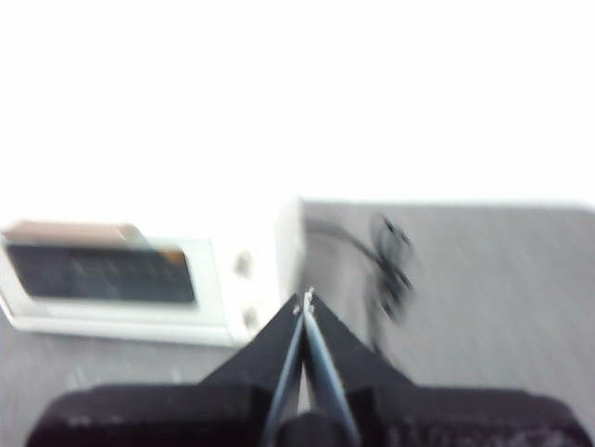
<question>Give me the depth of pixel <485, 45>.</question>
<answer>67.7 centimeters</answer>
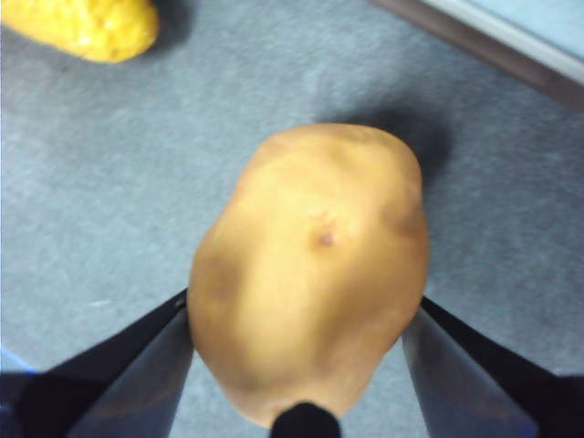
<question>Give me the depth of pixel <195, 268>.</question>
<answer>10.5 centimeters</answer>
